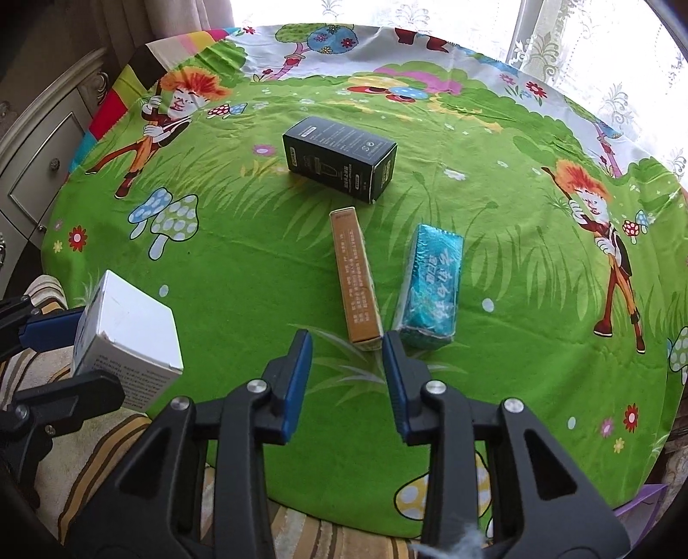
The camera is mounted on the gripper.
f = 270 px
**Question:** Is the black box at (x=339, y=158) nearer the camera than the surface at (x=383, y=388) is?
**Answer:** no

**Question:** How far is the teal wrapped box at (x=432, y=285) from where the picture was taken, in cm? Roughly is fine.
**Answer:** Estimated at 14 centimetres.

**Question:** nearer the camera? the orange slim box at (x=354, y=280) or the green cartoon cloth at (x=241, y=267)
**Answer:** The orange slim box is in front.

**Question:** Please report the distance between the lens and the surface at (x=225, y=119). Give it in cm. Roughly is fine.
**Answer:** 28 centimetres, roughly.

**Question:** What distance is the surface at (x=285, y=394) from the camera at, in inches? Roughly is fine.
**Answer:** Approximately 3 inches.

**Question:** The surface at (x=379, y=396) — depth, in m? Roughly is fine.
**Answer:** It's 0.13 metres away.

